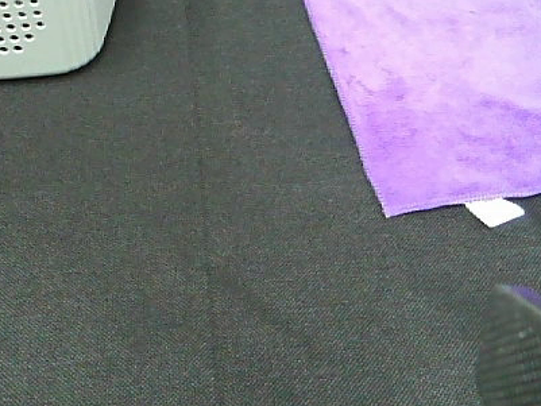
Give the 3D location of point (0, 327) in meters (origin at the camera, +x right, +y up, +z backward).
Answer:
(-0.123, -0.057, -0.301)

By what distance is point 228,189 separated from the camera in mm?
358

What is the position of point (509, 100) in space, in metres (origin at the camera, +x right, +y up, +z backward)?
(0.144, 0.063, -0.415)

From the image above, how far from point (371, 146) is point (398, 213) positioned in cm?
4.8

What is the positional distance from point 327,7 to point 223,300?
0.24m

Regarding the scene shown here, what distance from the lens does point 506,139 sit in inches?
15.58

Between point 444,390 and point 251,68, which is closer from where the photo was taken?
point 444,390

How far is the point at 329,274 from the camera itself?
332 millimetres

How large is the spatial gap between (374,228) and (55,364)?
169mm

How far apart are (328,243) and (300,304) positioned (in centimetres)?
3.8

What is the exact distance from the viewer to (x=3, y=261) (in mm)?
321

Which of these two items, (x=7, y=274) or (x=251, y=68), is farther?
(x=251, y=68)

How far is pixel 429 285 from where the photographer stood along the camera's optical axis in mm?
333

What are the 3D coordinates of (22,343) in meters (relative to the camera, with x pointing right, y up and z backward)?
(-0.112, -0.063, -0.297)

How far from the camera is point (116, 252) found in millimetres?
329

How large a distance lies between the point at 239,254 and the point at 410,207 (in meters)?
0.10

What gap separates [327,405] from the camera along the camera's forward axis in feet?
0.96

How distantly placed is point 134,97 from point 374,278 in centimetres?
17.6

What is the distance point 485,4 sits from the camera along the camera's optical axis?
469 millimetres

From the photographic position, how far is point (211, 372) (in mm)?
297
